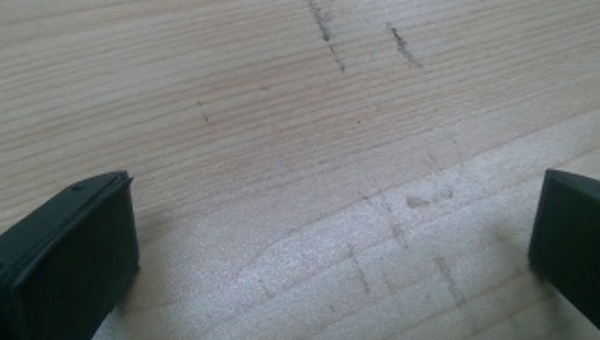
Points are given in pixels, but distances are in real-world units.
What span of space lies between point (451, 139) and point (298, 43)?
2.11 inches

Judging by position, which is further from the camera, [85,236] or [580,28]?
[580,28]

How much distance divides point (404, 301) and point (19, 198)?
9.9 cm

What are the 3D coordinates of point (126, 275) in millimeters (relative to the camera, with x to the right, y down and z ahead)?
(-37, 22, 85)

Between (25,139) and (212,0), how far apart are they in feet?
0.232

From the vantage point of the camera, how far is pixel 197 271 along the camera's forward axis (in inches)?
3.76

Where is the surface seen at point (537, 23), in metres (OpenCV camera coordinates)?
(0.076, -0.047, 0.130)

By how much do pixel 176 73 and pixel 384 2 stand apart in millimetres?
71

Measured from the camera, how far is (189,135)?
11.1 cm

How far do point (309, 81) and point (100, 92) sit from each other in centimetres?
6.1

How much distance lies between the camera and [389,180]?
0.348ft

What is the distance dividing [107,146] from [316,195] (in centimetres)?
5.9

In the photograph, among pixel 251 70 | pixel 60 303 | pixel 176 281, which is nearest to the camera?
pixel 60 303

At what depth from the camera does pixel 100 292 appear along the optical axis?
71 mm

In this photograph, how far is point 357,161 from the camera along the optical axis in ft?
0.355

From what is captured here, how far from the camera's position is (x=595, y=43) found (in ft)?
0.416

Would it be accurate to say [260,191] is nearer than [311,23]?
Yes

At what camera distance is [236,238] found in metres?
0.099

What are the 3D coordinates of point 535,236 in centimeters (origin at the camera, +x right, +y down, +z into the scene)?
(5.3, 1.5, 9.2)

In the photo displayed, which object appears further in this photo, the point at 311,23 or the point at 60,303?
the point at 311,23

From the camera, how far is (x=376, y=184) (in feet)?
0.347

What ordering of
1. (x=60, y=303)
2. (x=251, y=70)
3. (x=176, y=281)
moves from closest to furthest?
1. (x=60, y=303)
2. (x=176, y=281)
3. (x=251, y=70)

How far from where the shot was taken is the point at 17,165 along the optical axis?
0.106 meters
